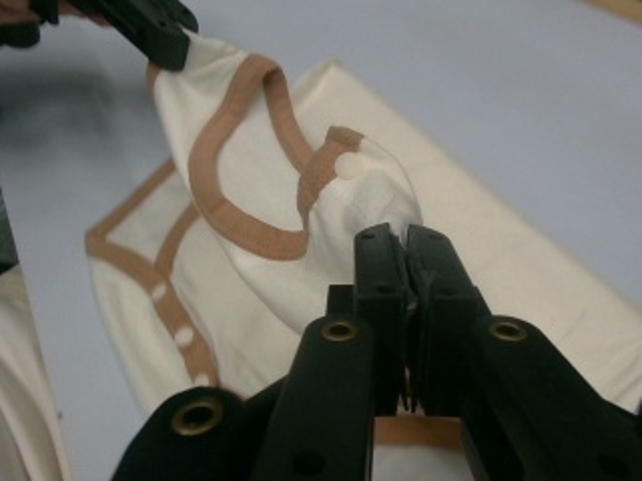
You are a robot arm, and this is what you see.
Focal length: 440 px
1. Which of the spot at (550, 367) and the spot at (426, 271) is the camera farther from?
The spot at (426, 271) sits farther back.
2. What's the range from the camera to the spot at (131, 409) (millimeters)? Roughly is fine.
The spot at (131, 409) sits about 192 mm away.
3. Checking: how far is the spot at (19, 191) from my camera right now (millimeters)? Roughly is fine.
It's about 286 mm away.
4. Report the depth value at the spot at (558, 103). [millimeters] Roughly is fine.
It's 299 mm away.
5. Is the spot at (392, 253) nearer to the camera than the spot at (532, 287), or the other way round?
the spot at (392, 253)
